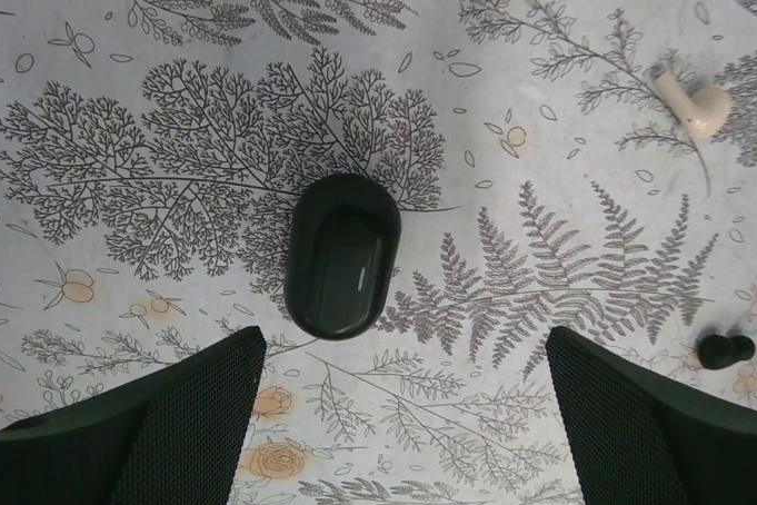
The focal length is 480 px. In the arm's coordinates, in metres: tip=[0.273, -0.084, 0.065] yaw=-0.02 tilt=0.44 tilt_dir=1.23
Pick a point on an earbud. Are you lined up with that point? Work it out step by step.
Earbud: pixel (701, 110)
Spot straight below the gripper: (395, 279)
Error right in the picture ≈ 0.114 m
Error up in the picture ≈ 0.059 m
Picture right, in the arm's axes = (cos(yaw), sin(yaw)) = (cos(-0.02), sin(-0.02)) = (1.000, -0.020)
Picture up, in the arm's axes = (-sin(yaw), cos(yaw)) = (0.020, 1.000)
Move = error right * picture right + error up * picture up = 0.114 * (1.000, -0.020) + 0.059 * (0.020, 1.000) = (0.115, 0.057) m
New position = tip + move = (0.273, -0.084) + (0.115, 0.057) = (0.388, -0.027) m
Length of the move = sqrt(0.115^2 + 0.057^2) = 0.128 m
Lined up (within 0.02 m)? 0.128 >= 0.02, so no
